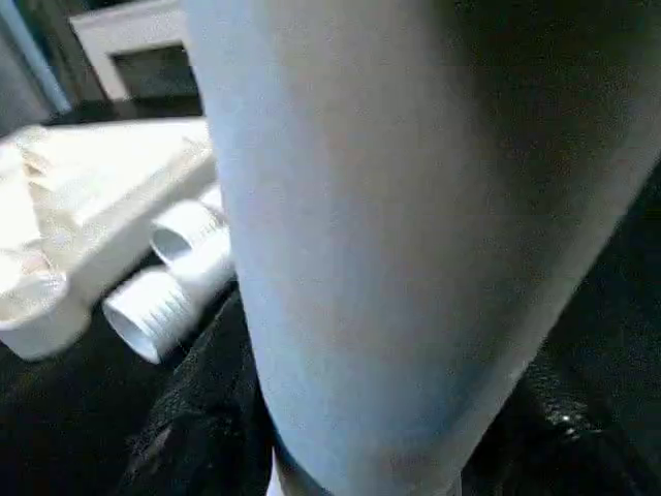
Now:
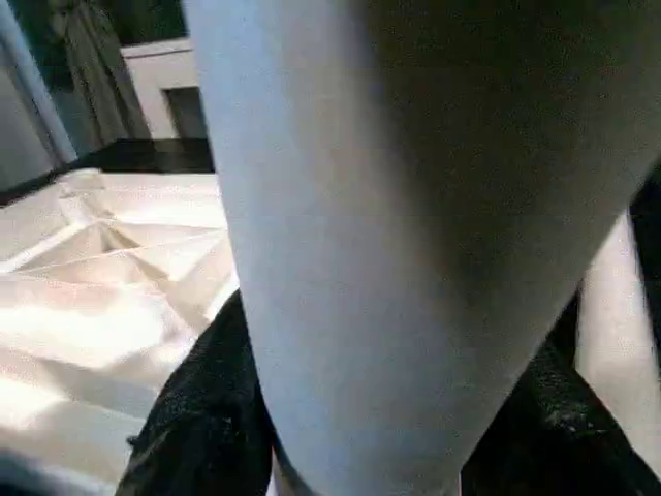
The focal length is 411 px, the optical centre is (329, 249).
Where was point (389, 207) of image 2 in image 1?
out of view
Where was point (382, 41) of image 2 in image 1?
out of view
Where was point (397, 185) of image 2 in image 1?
out of view
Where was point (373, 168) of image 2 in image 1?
out of view
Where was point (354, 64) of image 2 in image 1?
out of view
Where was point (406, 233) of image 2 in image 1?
out of view
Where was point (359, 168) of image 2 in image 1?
out of view
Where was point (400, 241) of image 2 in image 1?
out of view
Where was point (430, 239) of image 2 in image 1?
out of view
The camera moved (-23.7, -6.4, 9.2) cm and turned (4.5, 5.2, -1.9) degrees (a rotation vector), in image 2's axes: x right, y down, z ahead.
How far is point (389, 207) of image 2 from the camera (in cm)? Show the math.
Match in image 1: out of view, so can't triangulate
Depth ≈ 4.4 cm
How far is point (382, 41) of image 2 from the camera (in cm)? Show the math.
Match in image 1: out of view, so can't triangulate
Depth ≈ 3.6 cm
